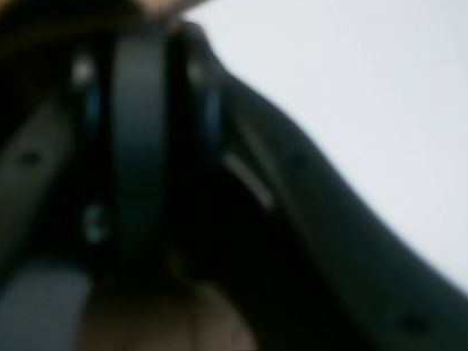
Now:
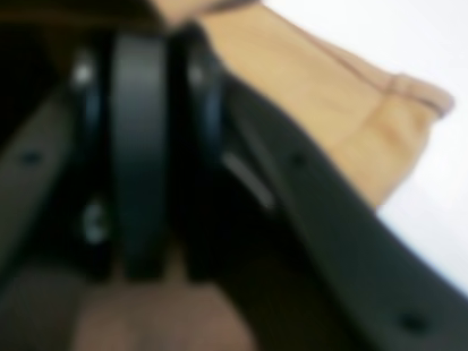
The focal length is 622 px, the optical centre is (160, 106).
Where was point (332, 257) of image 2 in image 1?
on the gripper
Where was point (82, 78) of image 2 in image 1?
on the gripper
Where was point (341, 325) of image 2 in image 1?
on the gripper
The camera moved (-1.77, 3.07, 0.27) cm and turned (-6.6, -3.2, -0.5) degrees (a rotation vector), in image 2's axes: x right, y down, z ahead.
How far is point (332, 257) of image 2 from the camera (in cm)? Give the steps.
In image 1: it moves with the camera, so can't triangulate
Estimated depth ≈ 6.5 cm
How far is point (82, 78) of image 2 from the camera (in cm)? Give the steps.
In image 1: it moves with the camera, so can't triangulate
Estimated depth ≈ 10.0 cm
